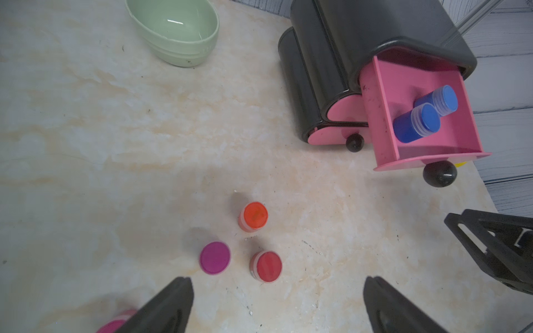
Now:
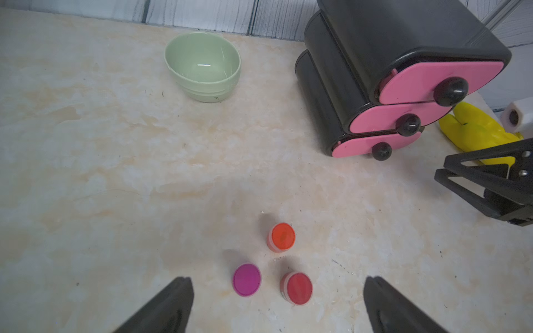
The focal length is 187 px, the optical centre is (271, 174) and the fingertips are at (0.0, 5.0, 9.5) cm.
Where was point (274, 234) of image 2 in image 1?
[247, 212]
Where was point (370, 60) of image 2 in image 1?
[353, 44]
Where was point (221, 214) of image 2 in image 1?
[190, 190]
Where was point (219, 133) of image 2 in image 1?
[190, 102]
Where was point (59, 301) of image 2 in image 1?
out of view
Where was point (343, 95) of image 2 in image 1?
[324, 78]
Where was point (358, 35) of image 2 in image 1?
[344, 16]
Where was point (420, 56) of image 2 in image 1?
[400, 47]
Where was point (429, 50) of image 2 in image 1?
[409, 41]
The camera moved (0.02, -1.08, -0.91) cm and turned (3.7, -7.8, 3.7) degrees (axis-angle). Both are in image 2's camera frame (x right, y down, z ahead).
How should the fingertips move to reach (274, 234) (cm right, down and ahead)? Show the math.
Same point in image 1: (247, 212)
Lens distortion: small
Without the rotation = (247, 212) rotated by (-3.7, 7.8, -3.7) degrees = (275, 225)
Parallax in y = 225 - 234 = -9 px, too small to triangulate
Estimated depth ≈ 22.8 cm
Right of the camera ≈ 0.4 cm
Down from the camera ≈ 6.8 cm
From the fingertips = (right, down, depth) - fingertips = (0.4, 6.8, 22.8) - (0.0, 5.0, 9.5) = (0.4, 1.8, 13.3) cm
Between the fingers? no
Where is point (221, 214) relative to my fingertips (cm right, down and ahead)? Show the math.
Same point in image 1: (190, 190)
Lens distortion: small
Without the rotation = (190, 190) rotated by (-3.7, 7.8, -3.7) degrees = (220, 205)
Parallax in y = 205 - 214 = -9 px, too small to triangulate
Estimated depth ≈ 25.5 cm
Right of the camera ≈ -6.8 cm
Down from the camera ≈ 5.0 cm
From the fingertips = (right, down, depth) - fingertips = (-6.8, 5.0, 25.5) - (0.0, 5.0, 9.5) = (-6.8, 0.0, 16.0) cm
Between the fingers? no
